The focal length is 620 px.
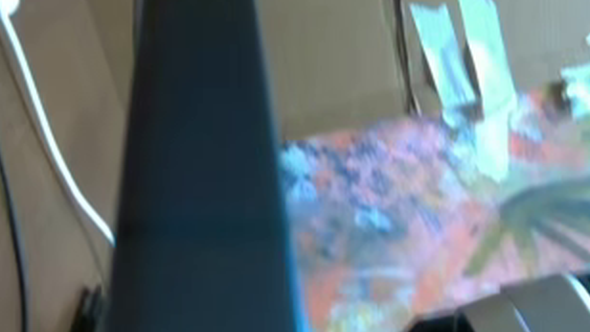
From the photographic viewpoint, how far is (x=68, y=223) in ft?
1.963

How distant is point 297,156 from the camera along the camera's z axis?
1.018m

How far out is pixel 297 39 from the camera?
93.7 centimetres

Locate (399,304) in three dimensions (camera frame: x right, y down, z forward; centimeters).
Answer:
(18.0, 24.5, 115.8)

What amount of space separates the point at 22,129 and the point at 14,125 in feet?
0.056

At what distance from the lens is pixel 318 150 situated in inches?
40.09

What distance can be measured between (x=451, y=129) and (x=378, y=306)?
1.135ft

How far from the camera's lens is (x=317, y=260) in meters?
1.101

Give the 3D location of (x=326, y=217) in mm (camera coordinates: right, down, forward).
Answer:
(48, 86, 1070)

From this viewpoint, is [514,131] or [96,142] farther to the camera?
[514,131]

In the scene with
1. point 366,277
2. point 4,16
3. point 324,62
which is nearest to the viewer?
point 4,16

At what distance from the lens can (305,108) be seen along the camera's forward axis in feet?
3.225

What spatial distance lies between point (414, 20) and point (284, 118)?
240 millimetres

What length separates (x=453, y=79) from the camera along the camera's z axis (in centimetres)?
99.6

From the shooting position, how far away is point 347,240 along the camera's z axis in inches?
43.06

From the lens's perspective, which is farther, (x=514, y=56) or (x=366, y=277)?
(x=366, y=277)

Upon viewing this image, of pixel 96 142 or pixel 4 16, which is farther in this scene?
pixel 96 142

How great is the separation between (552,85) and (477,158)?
0.154 metres

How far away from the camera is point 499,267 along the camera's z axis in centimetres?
114.6

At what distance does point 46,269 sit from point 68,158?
0.495 feet

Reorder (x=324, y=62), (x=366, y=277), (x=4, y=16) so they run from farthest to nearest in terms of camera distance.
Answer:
(x=366, y=277) > (x=324, y=62) > (x=4, y=16)

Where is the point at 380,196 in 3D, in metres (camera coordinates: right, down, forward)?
(0.135, 0.050, 1.066)

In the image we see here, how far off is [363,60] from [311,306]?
45.2cm
